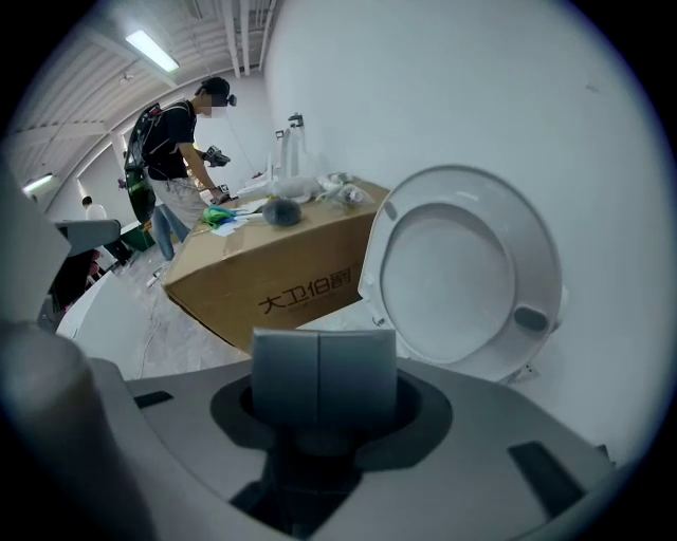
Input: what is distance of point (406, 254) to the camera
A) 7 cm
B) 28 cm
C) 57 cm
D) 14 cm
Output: B) 28 cm
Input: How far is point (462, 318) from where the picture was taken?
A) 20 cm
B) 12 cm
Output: A) 20 cm
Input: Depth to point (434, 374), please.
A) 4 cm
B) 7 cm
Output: B) 7 cm
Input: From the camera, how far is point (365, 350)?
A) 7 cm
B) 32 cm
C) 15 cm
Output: A) 7 cm
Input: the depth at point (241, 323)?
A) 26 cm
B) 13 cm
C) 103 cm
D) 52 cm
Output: D) 52 cm
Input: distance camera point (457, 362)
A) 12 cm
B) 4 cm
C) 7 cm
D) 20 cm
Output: D) 20 cm
